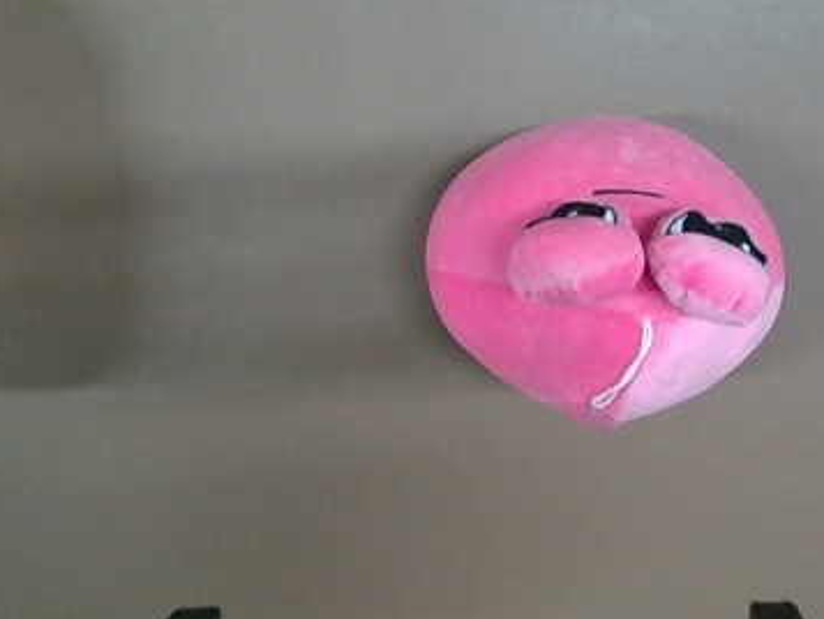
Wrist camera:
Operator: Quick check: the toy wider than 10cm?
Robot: Yes
